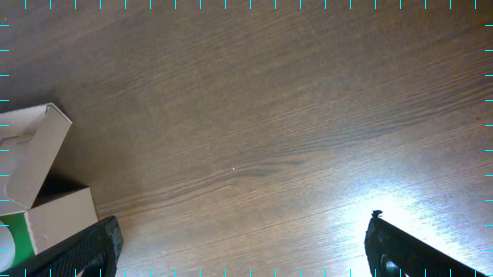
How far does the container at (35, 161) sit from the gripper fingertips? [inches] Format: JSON {"result_in": 13.1}
